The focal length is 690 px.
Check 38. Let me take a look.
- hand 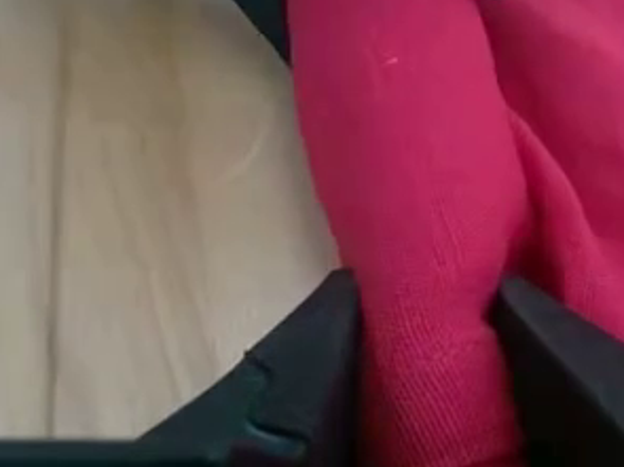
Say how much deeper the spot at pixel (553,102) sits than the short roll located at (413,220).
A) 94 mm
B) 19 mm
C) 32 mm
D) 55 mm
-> C) 32 mm
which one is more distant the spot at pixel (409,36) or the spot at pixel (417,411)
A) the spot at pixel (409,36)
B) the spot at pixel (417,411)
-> A) the spot at pixel (409,36)
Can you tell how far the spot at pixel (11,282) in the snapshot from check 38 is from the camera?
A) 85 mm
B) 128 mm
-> B) 128 mm
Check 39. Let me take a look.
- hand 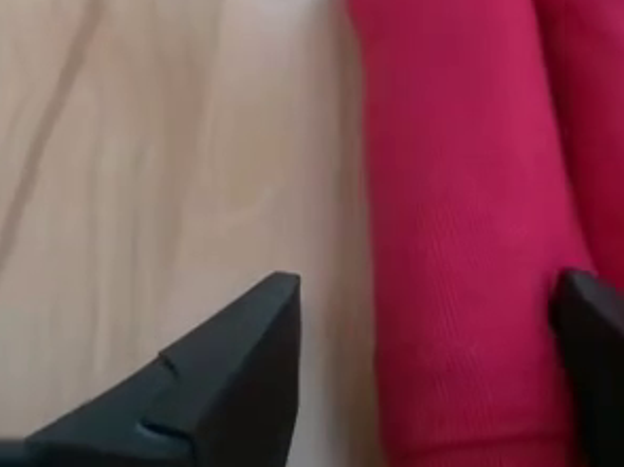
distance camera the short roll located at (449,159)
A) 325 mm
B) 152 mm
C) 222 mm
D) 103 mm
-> D) 103 mm
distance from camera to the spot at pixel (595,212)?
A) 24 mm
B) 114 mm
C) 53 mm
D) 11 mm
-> B) 114 mm
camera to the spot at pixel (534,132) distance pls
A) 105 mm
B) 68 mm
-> A) 105 mm
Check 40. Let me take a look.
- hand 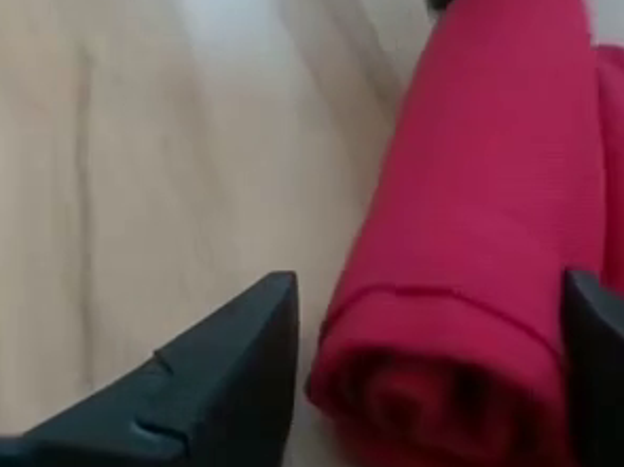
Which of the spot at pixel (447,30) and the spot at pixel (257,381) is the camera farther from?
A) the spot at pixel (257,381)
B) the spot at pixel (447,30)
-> B) the spot at pixel (447,30)
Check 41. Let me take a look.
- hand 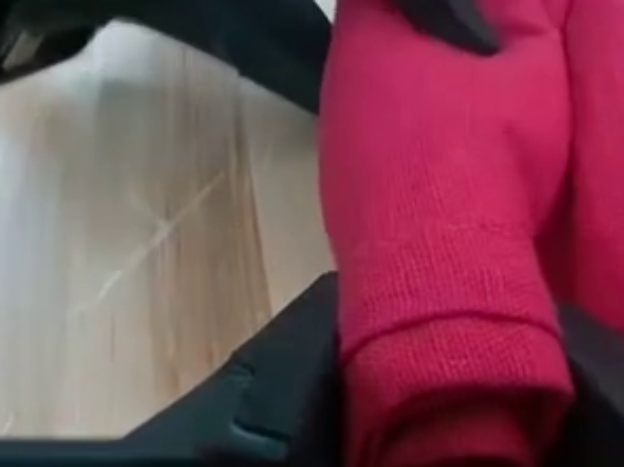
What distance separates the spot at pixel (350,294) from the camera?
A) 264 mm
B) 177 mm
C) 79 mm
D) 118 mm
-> C) 79 mm
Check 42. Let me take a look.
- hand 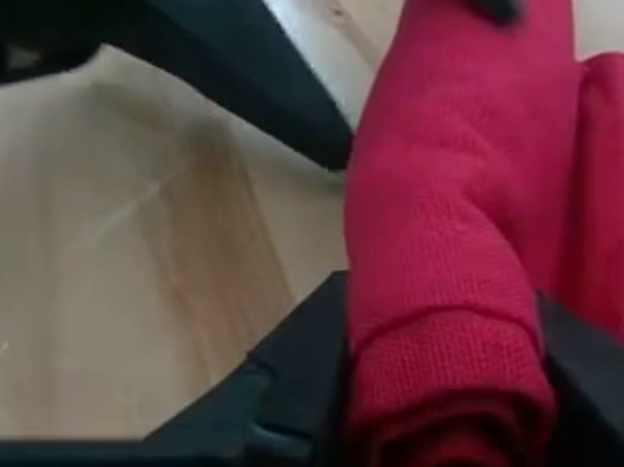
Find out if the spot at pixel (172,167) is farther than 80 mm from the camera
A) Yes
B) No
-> A) Yes
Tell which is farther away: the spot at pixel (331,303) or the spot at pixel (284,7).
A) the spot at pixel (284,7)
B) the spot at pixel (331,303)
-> A) the spot at pixel (284,7)
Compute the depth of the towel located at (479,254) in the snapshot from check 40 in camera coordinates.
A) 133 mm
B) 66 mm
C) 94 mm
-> C) 94 mm
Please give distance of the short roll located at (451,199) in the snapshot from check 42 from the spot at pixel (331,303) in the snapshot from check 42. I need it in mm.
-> 21 mm
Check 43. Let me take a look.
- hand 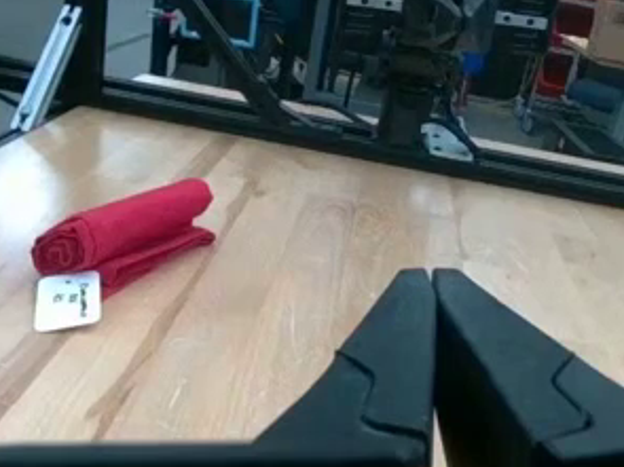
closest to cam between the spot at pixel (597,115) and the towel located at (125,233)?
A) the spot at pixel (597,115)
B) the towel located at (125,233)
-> B) the towel located at (125,233)
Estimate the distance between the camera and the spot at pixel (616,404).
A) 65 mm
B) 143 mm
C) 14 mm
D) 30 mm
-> A) 65 mm
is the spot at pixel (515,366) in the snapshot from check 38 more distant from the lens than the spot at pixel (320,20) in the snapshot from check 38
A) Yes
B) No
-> B) No
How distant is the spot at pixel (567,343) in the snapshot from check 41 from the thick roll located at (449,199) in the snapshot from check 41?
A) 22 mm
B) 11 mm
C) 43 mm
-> A) 22 mm
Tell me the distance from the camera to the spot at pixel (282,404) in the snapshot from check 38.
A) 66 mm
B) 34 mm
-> A) 66 mm
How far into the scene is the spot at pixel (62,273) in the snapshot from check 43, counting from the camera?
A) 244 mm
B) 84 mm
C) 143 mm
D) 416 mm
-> D) 416 mm
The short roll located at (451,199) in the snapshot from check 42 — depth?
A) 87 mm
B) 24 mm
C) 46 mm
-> A) 87 mm
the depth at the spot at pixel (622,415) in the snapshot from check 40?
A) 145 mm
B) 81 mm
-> B) 81 mm
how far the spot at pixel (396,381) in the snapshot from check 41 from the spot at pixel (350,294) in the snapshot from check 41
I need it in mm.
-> 13 mm
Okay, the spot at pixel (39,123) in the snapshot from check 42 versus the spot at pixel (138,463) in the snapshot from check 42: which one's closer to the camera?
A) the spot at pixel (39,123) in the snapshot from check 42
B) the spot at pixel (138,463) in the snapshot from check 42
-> B) the spot at pixel (138,463) in the snapshot from check 42
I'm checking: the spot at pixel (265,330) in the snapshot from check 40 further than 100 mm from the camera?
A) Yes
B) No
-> B) No
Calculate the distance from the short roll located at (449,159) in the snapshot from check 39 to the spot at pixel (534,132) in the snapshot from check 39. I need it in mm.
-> 15 mm
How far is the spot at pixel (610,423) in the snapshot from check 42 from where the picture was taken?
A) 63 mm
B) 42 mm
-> A) 63 mm
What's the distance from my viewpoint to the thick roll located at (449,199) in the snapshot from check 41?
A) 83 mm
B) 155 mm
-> A) 83 mm
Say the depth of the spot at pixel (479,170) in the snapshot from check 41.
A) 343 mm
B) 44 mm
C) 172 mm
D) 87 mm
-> D) 87 mm
